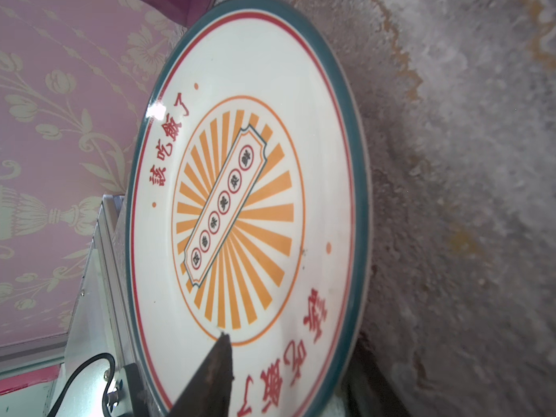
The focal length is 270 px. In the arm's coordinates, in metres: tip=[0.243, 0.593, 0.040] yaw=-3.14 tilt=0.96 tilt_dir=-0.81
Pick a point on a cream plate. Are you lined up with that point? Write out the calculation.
Cream plate: at (250, 218)
Spot straight below the gripper: (293, 344)
Offset right in the picture ≈ -0.034 m
Offset up in the picture ≈ 0.046 m
Picture right, in the arm's axes = (cos(yaw), sin(yaw)) = (cos(-3.14), sin(-3.14)) = (-1.000, -0.002)
Picture up, in the arm's axes = (-sin(yaw), cos(yaw)) = (0.002, -1.000)
Move = offset right × picture right + offset up × picture up = -0.034 × (-1.000, -0.002) + 0.046 × (0.002, -1.000) = (0.034, -0.046) m
New position = tip + move = (0.243, 0.593) + (0.034, -0.046) = (0.277, 0.547) m
Length of the move = √(0.034² + (-0.046)²) = 0.057 m
Lined up (within 0.02 m)? 0.057 ≥ 0.02, so no
